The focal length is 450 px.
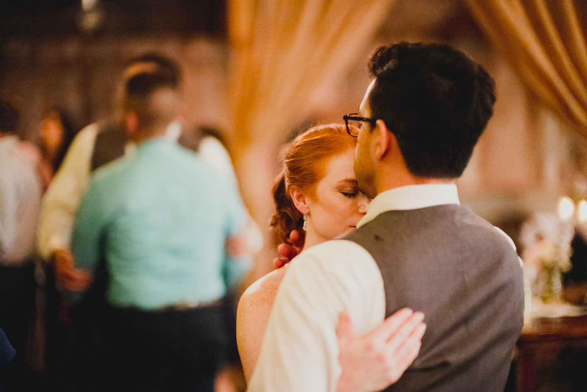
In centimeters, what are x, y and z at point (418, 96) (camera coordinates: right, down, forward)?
(25, -20, 91)

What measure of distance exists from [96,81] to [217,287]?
3.17 metres

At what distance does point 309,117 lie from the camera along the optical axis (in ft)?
15.7

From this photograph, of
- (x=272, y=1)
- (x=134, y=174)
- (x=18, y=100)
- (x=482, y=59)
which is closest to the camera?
(x=134, y=174)

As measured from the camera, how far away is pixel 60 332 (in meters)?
3.46

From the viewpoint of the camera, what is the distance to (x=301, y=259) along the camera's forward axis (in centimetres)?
88

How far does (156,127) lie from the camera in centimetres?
224

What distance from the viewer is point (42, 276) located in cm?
333

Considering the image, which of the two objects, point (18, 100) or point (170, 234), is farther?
point (18, 100)

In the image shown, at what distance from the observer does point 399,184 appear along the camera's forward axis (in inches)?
38.1

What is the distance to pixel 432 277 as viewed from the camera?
90 cm

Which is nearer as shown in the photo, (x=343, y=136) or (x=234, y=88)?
(x=343, y=136)

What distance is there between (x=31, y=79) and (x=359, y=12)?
341cm

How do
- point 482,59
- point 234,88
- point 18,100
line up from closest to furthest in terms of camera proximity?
point 234,88
point 18,100
point 482,59

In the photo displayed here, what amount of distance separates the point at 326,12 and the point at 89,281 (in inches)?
87.4

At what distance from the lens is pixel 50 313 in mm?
3454

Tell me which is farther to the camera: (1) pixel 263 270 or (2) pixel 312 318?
(1) pixel 263 270

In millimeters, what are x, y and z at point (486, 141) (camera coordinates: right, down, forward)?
(2201, -627, 5123)

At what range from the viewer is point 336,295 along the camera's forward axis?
0.85 metres

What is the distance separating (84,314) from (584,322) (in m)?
2.66

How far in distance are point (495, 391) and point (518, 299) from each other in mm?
217

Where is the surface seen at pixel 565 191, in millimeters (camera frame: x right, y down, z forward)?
(3138, -50, 5182)

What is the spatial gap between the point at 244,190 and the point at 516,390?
2.35 m
